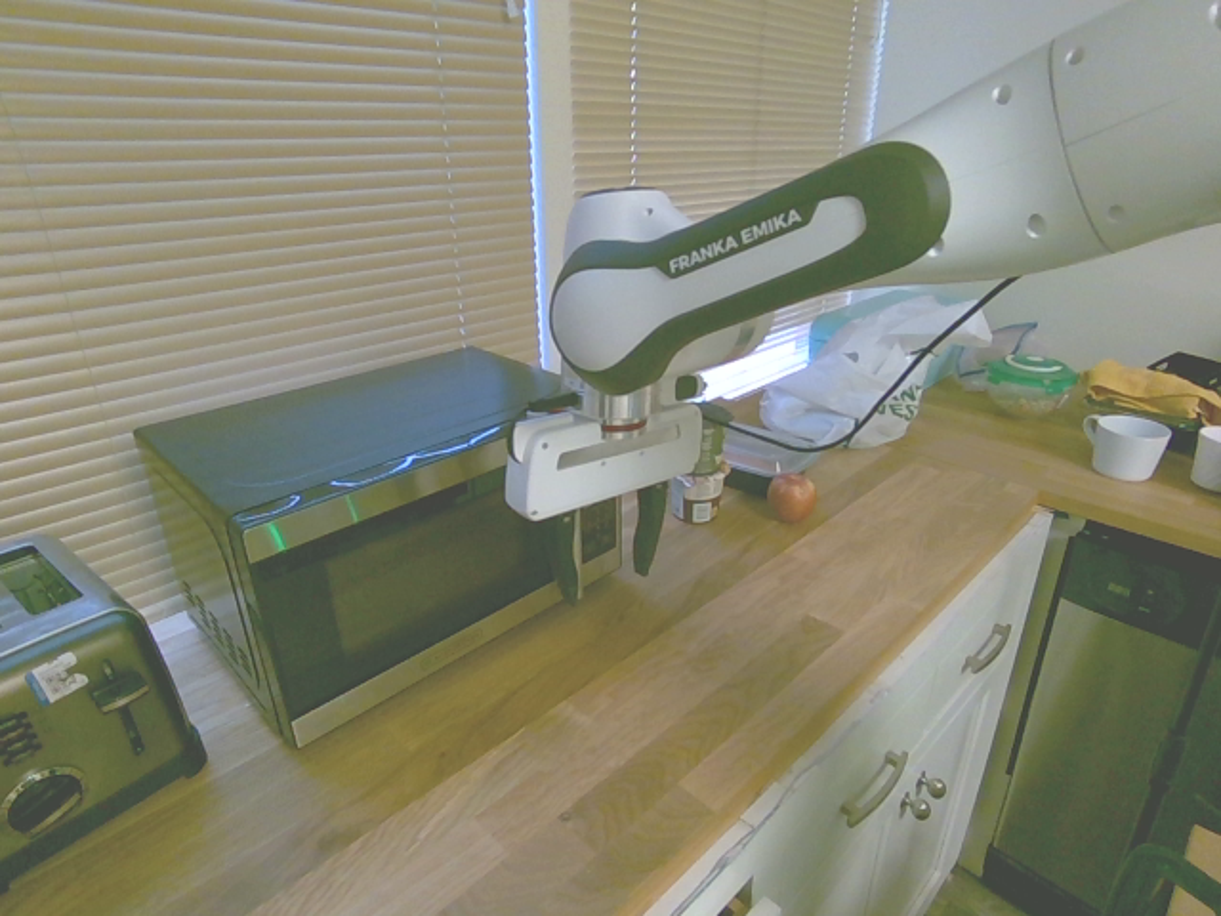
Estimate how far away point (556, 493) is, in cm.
62.2
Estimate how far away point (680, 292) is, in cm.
44.2
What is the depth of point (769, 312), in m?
0.427
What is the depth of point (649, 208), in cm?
56.4
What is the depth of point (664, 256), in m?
0.442
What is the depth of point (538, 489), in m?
0.609
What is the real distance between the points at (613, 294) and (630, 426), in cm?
19.1
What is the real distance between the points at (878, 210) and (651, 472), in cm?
35.4
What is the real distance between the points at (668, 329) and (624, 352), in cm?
3.4
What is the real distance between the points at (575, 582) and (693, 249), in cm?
34.3
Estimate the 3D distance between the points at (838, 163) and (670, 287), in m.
0.111
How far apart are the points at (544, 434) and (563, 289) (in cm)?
14.4
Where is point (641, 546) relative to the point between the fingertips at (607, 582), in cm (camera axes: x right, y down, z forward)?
3.3, -3.3, 1.4
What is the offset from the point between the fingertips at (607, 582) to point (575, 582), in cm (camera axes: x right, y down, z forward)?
-2.8, -0.7, -4.4
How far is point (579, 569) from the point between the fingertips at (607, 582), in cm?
5.5
